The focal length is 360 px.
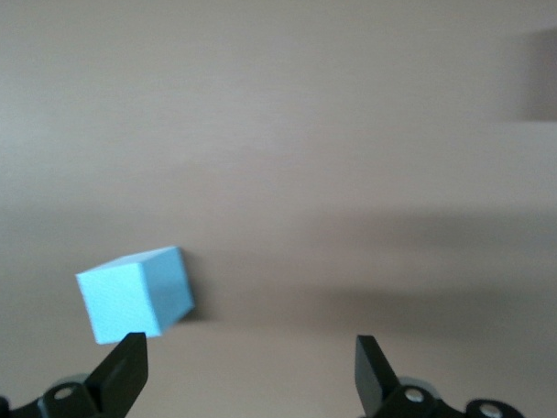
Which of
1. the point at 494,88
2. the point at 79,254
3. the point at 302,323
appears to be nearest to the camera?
the point at 494,88

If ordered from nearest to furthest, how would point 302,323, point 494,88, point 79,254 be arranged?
point 494,88, point 302,323, point 79,254

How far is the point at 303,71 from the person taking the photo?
11.56 inches

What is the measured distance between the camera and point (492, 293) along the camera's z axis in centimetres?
28.3

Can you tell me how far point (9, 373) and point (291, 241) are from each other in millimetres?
358

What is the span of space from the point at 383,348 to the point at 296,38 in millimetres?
274

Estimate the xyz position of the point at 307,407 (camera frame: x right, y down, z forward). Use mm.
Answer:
(27, 185, 326)

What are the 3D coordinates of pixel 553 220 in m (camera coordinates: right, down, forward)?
(0.210, 0.009, 0.268)

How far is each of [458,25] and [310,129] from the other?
0.135 m

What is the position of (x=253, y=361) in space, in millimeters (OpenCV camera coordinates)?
(-24, 144, 332)

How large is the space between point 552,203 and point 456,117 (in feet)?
0.317

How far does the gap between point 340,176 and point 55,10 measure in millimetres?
308

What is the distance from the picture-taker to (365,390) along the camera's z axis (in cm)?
13.0

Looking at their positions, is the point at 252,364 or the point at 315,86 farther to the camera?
the point at 252,364

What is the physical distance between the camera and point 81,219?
13.81 inches

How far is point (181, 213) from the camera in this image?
0.329 meters

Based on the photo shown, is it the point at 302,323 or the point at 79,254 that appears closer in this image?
the point at 302,323

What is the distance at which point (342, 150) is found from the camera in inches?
11.58

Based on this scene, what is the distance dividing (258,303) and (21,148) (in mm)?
286

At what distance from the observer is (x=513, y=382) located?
0.942 ft

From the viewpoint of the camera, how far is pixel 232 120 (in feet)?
1.017

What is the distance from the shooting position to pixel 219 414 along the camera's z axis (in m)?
0.346

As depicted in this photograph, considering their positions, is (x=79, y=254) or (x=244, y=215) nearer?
(x=244, y=215)
